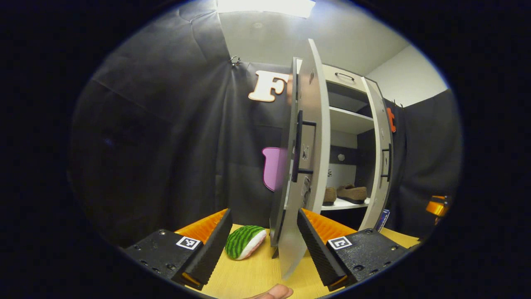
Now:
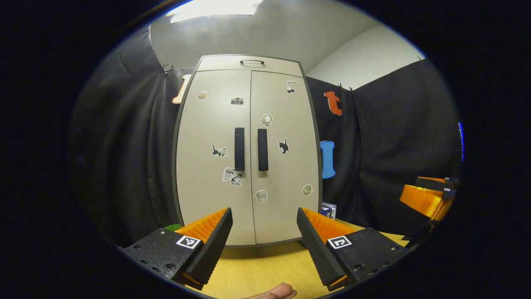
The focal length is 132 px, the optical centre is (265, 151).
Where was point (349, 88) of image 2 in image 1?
[400, 105]
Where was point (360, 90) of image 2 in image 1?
[409, 109]
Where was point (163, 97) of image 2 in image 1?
[234, 90]
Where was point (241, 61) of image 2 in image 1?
[336, 74]
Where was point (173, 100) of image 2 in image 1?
[250, 96]
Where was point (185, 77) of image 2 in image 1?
[258, 73]
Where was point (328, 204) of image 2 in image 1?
[386, 211]
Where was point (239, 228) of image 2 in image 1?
hidden
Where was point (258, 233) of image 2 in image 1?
hidden
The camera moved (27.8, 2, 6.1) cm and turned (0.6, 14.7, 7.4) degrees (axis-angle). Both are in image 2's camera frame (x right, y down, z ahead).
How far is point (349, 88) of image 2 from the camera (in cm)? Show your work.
In image 1: (400, 105)
Lens distortion: too large to triangulate
Depth by eye ≈ 116.4 cm
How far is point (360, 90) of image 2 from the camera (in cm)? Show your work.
In image 1: (409, 109)
Lens distortion: too large to triangulate
Depth by eye ≈ 97.3 cm
